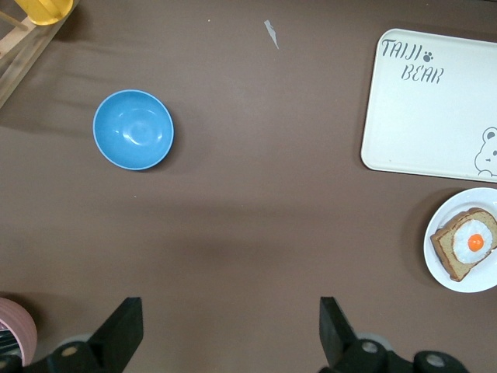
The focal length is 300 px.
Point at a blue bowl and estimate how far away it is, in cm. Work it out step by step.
Position in the image: (133, 130)
Endpoints: (93, 129), (173, 129)
Size in the image = 173 - 93 = 80 px
True size ~ 13.5 cm
Depth = focal length * true size / size in the image = 300 * 13.5 / 80 = 50.6 cm
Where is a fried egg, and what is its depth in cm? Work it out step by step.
Position in the image: (474, 235)
Endpoints: (472, 220), (472, 263)
Size in the image = 263 - 220 = 43 px
True size ~ 8.8 cm
Depth = focal length * true size / size in the image = 300 * 8.8 / 43 = 61.4 cm
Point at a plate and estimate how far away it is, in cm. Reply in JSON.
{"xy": [480, 279], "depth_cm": 62.9}
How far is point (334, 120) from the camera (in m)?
0.584
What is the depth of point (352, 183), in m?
0.605
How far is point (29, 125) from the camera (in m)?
0.546
